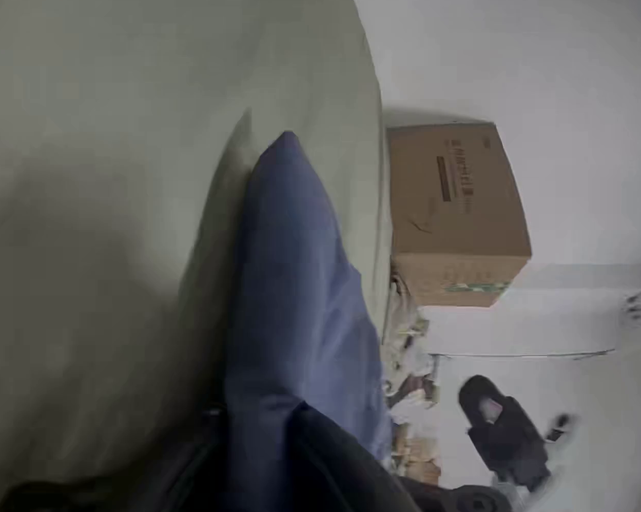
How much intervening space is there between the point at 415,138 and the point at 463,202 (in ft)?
1.182

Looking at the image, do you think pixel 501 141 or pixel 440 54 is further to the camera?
pixel 501 141

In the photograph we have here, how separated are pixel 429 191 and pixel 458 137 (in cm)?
32.2

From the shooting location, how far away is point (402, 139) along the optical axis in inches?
44.91

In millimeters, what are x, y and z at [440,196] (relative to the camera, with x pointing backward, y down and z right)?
(-976, -208, 428)

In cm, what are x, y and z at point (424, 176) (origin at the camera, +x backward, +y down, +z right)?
(-103.1, -29.2, 39.4)

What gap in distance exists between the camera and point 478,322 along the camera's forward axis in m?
2.680

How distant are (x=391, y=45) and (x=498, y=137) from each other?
0.566m

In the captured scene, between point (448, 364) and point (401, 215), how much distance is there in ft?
8.123

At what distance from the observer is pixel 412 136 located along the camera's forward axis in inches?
44.67

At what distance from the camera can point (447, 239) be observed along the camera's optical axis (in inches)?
35.52

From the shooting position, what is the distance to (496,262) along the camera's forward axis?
848 mm

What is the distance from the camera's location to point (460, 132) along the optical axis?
1.079 m

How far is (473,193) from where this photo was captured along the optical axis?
945 millimetres

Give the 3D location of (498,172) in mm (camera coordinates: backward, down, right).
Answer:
(-952, -303, 672)

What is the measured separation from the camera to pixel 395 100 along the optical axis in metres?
1.035

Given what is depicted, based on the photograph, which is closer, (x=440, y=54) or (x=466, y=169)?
(x=440, y=54)

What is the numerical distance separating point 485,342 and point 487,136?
2.426 m

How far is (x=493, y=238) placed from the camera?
85.7 centimetres

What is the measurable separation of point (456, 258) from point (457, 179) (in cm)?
31.5
